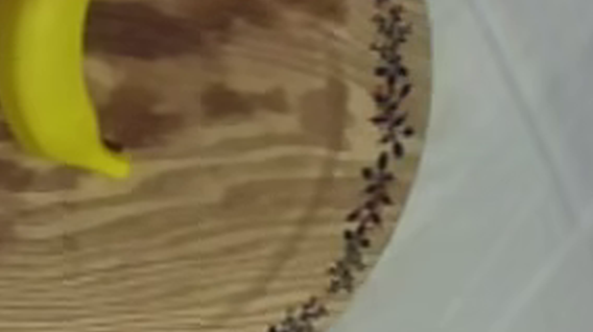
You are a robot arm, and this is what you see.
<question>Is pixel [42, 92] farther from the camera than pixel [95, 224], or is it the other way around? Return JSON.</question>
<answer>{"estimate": "pixel [95, 224]"}</answer>
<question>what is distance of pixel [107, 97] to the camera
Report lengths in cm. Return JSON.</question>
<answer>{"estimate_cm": 32.0}</answer>
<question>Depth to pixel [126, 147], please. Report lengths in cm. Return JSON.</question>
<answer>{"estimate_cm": 33.2}</answer>
